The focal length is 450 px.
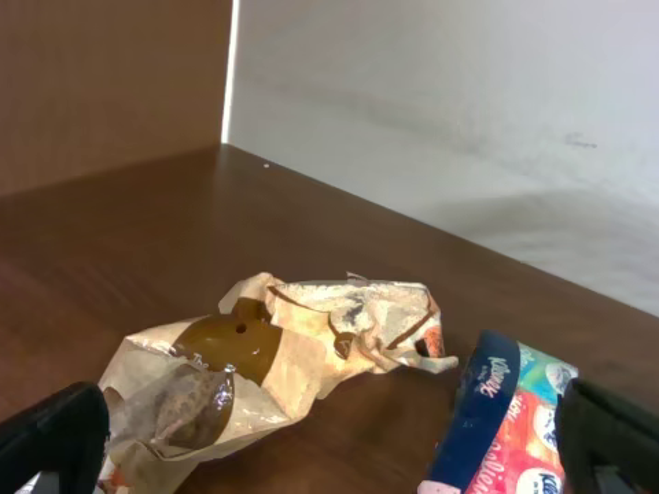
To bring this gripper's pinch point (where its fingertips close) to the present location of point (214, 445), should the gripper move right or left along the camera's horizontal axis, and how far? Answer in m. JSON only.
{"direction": "left", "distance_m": 0.063}

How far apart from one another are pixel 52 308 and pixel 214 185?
0.960 feet

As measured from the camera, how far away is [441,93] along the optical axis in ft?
1.86

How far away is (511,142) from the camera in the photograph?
54.9 centimetres

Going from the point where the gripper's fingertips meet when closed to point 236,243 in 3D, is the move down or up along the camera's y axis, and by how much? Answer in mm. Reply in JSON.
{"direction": "up", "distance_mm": 38}

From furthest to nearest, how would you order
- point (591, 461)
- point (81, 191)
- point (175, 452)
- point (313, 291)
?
point (81, 191) → point (313, 291) → point (175, 452) → point (591, 461)

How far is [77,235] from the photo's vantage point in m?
0.45

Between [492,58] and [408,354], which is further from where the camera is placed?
[492,58]

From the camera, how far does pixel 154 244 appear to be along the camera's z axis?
0.46 m

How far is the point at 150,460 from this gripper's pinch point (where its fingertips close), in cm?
18.0

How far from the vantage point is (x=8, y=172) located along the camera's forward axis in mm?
479

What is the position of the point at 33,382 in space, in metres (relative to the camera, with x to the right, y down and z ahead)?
(-0.190, 0.087, 0.291)

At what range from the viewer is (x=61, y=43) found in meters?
0.48

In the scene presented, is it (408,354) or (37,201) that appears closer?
(408,354)

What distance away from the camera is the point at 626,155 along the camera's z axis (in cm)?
49.6

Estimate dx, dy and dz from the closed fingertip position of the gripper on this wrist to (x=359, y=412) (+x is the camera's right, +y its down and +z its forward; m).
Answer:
(0.019, 0.086, 0.226)

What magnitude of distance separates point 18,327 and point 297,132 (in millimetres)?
461

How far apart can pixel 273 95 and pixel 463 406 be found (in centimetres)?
55.6

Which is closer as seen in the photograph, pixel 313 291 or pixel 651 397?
pixel 313 291

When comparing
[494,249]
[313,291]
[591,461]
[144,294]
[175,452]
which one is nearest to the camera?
[591,461]

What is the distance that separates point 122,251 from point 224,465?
250 millimetres

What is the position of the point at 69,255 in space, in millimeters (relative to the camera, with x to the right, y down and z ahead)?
(-238, 8, 414)

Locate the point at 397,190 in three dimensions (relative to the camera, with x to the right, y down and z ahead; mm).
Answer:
(98, -82, 640)

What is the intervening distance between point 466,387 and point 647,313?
0.40m

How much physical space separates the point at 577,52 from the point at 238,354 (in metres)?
0.48

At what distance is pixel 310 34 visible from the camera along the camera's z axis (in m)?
0.62

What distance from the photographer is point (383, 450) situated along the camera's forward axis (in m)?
0.30
